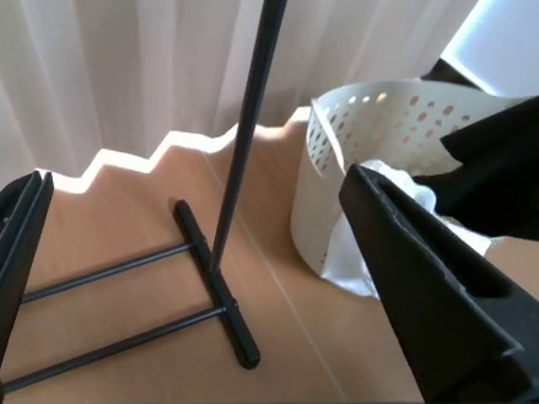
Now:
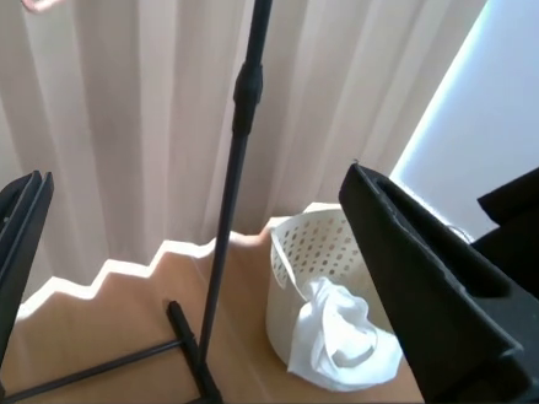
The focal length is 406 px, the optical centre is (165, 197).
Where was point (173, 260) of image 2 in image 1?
[180, 155]
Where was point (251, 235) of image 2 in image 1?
[273, 127]
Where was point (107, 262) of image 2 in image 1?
[100, 152]
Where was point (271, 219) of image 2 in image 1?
[299, 107]
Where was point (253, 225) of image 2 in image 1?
[275, 115]
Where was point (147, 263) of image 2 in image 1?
[148, 156]
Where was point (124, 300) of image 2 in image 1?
[122, 197]
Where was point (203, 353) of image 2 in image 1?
[216, 257]
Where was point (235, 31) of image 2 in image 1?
out of view
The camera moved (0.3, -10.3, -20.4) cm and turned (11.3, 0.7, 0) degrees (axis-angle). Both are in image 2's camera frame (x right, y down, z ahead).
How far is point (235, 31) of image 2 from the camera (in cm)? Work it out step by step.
Same point in image 1: out of view, so can't triangulate
Depth ~ 87.5 cm
